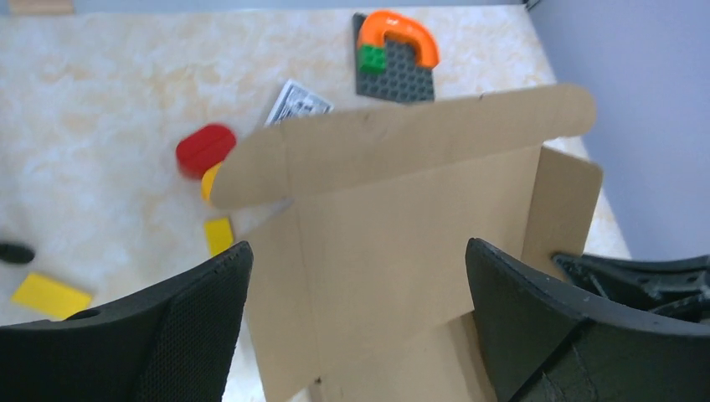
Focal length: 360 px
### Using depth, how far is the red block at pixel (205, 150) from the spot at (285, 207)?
157 millimeters

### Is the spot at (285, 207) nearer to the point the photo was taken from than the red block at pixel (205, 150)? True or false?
true

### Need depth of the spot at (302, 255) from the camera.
276 millimeters

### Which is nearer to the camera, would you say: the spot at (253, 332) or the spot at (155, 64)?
the spot at (253, 332)

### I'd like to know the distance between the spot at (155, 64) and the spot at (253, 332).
319 millimeters

